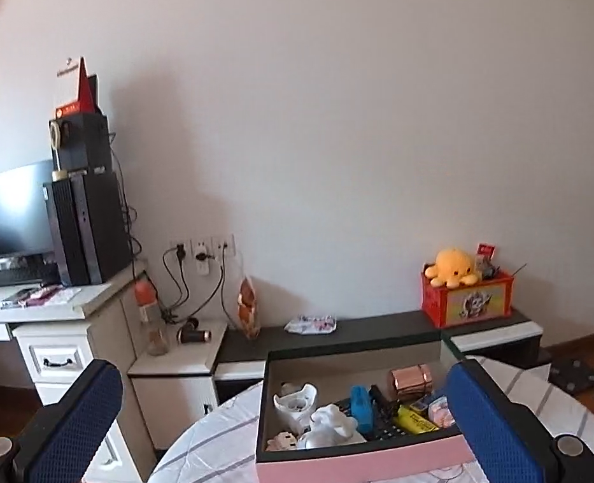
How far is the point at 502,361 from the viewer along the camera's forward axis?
49.04 inches

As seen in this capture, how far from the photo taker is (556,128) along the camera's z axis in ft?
4.71

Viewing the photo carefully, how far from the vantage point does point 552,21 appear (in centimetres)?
134.5

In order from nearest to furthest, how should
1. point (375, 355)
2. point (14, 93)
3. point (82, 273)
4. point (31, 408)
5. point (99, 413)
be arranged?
point (99, 413) → point (375, 355) → point (82, 273) → point (14, 93) → point (31, 408)

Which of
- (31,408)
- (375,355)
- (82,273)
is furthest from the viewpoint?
(31,408)

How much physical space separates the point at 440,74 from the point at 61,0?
1.69 m

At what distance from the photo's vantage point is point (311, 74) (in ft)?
4.56

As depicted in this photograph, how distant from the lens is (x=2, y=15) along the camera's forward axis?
4.191ft

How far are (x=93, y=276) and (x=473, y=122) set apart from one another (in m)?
1.54

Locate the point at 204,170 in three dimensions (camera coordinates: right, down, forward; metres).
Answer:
(-0.348, -0.270, 1.444)

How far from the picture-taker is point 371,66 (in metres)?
1.39

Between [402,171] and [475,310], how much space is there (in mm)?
601

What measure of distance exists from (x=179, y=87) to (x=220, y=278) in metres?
0.77

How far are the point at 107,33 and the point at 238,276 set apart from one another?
45.94 inches

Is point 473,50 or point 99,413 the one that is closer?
point 99,413

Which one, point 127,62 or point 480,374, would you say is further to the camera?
point 127,62

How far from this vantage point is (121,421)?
3.561 feet

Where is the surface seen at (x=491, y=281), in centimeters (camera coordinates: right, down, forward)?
(72.8, 14.7, 133.2)

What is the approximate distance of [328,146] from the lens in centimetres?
144.0

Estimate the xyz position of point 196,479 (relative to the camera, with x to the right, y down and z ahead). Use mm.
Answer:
(-112, 270, 376)

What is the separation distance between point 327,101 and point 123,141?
812 millimetres

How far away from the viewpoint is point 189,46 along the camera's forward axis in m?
1.36
